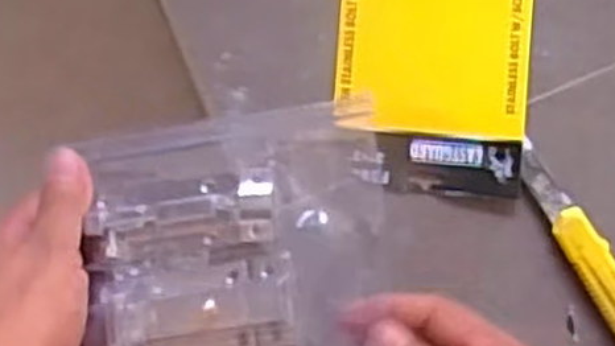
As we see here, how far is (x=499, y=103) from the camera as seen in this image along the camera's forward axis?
25.50 inches

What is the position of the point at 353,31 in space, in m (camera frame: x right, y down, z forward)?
(0.029, -0.089, 0.644)

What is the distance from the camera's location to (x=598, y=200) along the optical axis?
662 mm

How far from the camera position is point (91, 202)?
51.1 cm

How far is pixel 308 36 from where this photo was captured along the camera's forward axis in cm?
64.2

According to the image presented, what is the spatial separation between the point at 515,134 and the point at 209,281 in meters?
0.248

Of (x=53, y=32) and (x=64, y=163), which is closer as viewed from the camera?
(x=64, y=163)

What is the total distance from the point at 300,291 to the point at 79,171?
0.124 metres

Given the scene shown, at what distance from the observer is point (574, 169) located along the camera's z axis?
0.662 meters

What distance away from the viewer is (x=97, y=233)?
505 millimetres

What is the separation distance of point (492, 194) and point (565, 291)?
8.0 centimetres

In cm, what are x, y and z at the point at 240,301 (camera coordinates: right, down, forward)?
(-3.0, 5.9, 48.0)

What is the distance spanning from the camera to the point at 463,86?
2.119 ft

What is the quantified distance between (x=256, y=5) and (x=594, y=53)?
0.224m

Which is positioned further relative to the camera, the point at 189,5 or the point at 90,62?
the point at 90,62

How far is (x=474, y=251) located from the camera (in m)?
0.645

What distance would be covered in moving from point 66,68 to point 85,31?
31mm

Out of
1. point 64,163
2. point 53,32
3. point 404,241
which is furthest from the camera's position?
point 53,32

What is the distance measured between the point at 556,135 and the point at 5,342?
0.374 meters

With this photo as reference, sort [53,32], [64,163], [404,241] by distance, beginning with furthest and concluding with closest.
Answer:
[53,32]
[404,241]
[64,163]

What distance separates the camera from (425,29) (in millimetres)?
648

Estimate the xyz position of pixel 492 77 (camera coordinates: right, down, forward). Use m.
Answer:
(0.119, -0.061, 0.649)
